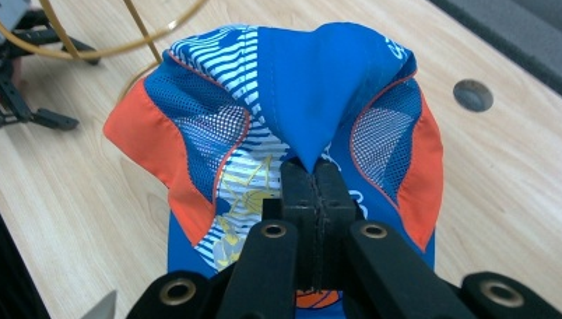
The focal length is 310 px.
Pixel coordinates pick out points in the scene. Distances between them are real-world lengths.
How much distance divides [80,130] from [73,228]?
0.116 metres

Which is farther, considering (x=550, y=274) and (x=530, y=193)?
(x=530, y=193)

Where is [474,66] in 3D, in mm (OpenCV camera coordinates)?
(256, -123, 400)

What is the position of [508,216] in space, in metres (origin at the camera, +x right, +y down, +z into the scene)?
(0.243, 0.061, 0.322)

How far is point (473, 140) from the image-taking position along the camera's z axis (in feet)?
1.173

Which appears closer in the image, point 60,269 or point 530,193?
point 60,269

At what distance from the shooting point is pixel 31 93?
37.4 cm

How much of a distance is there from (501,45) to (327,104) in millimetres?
1456

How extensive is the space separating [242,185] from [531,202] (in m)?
0.351

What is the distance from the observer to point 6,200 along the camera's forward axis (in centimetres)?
32.0

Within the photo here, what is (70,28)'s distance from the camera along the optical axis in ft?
1.369

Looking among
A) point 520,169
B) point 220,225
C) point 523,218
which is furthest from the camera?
point 520,169

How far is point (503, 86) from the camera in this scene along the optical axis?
15.29 inches

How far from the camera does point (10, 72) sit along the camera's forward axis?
31.4 centimetres

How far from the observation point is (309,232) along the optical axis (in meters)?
0.082

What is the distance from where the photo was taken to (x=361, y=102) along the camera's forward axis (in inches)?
5.14

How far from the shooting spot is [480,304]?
52mm

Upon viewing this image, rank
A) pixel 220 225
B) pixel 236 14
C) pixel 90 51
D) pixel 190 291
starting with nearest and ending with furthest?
1. pixel 190 291
2. pixel 220 225
3. pixel 90 51
4. pixel 236 14

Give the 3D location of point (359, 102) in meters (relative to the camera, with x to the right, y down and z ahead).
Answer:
(0.034, -0.024, 0.130)

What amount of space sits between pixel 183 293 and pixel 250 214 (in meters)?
0.075

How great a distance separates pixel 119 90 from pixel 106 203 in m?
0.146

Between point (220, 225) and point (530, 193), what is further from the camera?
point (530, 193)

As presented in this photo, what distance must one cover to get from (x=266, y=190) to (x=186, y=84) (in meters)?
0.060
